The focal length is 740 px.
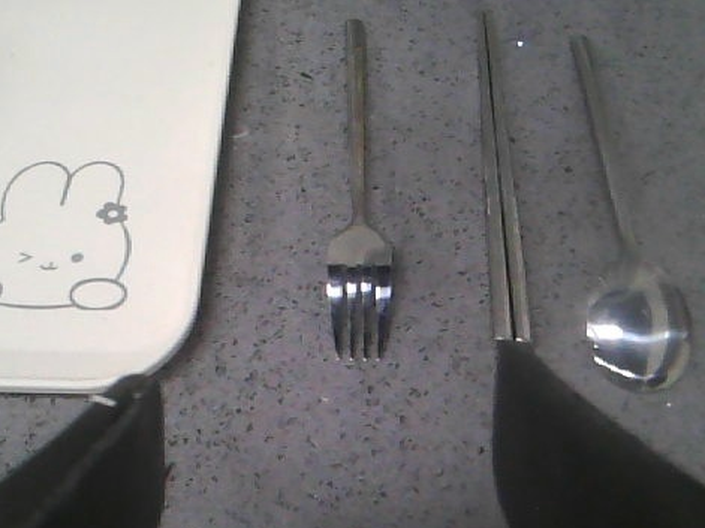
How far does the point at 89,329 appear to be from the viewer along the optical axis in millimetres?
263

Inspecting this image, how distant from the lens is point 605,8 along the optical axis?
0.376m

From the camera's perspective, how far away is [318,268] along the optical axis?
0.284 metres

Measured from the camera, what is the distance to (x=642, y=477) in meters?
0.083

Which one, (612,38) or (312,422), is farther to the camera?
(612,38)

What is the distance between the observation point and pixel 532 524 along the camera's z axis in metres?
0.105

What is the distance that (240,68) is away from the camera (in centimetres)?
34.3

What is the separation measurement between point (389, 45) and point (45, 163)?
6.66 inches

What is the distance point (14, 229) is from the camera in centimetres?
28.5

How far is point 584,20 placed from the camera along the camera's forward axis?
0.370 metres

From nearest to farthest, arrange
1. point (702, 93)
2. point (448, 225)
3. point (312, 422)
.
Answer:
point (312, 422) → point (448, 225) → point (702, 93)

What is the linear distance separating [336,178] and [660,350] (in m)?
0.139

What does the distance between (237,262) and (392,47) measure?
0.143 m

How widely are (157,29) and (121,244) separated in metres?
0.128

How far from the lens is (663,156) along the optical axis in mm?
322

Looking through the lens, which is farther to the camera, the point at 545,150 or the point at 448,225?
the point at 545,150

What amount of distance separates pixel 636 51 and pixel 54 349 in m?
0.293

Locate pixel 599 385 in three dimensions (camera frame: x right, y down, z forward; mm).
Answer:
(85, 41, 263)

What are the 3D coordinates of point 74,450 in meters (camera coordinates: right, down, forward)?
(-0.033, 0.022, 0.088)

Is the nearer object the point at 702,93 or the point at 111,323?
the point at 111,323

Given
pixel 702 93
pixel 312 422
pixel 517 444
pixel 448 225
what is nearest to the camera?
pixel 517 444

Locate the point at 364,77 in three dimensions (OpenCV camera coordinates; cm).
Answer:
(0.6, -8.8, 34.2)

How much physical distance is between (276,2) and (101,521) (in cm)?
32.7
